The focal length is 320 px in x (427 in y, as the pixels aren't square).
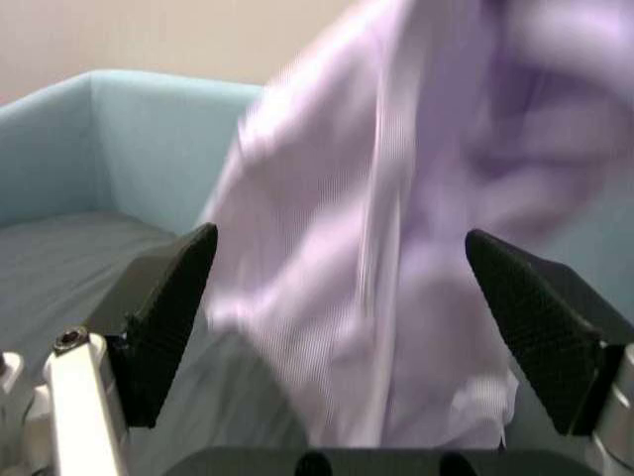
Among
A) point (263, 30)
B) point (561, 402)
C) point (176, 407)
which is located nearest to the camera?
point (561, 402)

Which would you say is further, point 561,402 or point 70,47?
point 70,47

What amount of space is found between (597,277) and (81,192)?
1.454 m

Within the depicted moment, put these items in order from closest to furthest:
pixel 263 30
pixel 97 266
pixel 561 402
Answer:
pixel 561 402, pixel 97 266, pixel 263 30

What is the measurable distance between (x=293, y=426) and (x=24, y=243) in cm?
76.7

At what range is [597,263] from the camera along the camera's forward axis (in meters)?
0.661

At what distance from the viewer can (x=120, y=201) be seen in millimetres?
1137

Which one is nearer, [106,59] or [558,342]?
[558,342]

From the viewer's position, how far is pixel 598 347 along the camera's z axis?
7.7 cm

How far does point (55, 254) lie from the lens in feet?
2.394

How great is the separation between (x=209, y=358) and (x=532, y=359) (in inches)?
18.69

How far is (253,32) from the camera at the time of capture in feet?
3.245

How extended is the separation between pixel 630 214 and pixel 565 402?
2.555 feet

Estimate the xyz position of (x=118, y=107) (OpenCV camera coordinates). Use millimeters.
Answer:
(-652, -331, 1064)

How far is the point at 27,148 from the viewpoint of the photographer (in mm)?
908

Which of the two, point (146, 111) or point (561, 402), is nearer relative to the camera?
point (561, 402)

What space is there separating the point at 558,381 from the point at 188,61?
1.218 meters

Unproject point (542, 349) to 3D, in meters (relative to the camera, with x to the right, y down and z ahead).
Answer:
(0.068, 0.024, 0.095)

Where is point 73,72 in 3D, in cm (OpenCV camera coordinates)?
(-95.4, -49.8, 126.6)

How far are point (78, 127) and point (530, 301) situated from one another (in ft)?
4.238

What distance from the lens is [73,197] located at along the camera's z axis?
1.063 m

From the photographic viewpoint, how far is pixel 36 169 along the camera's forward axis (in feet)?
3.082

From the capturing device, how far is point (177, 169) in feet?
3.347
